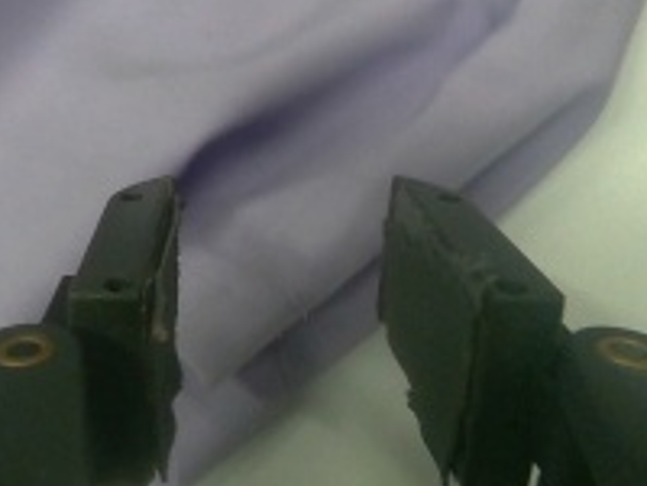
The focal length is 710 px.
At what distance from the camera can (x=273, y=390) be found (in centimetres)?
13.2

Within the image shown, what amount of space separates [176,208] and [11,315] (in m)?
0.06

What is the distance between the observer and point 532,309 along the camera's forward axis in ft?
0.25

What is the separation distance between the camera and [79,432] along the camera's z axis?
5.9cm

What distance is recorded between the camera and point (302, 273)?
129 millimetres

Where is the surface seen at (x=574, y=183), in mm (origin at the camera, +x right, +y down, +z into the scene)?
(50, -12, 151)

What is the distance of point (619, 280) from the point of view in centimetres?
14.4

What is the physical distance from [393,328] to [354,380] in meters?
0.04

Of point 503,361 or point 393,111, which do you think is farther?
point 393,111

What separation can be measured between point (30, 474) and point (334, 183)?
9.6cm

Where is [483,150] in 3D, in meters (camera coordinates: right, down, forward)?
(0.030, -0.018, 0.143)

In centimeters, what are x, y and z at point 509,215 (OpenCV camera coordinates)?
(3.4, -0.5, 14.1)

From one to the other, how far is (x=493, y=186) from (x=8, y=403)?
0.350ft

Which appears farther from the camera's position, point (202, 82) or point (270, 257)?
point (202, 82)

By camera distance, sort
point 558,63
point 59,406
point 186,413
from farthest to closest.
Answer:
point 558,63, point 186,413, point 59,406

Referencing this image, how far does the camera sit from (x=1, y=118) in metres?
0.16

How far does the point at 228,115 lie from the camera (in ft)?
0.51

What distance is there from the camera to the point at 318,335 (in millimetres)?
127

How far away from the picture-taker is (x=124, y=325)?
0.243ft

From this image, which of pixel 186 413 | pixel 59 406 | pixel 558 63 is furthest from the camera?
pixel 558 63

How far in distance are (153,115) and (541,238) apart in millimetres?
87

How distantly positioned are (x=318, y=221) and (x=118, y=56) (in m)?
0.07
